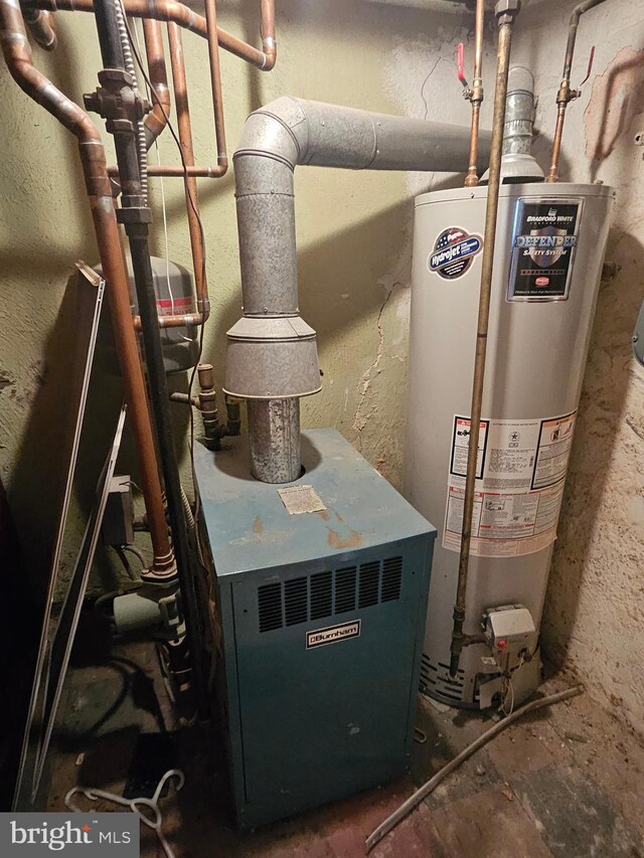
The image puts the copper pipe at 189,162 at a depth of 1.320 meters.
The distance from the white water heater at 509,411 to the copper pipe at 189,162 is 0.989 meters.
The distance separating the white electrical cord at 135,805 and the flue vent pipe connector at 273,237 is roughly 1.309 meters.
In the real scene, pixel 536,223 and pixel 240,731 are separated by 1.193 meters, point to point.
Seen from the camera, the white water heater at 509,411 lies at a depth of 1.216 meters.
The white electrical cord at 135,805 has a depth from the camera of 1.215 meters.
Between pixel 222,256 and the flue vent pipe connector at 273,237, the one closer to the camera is the flue vent pipe connector at 273,237.
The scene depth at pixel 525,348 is 1.179 meters.
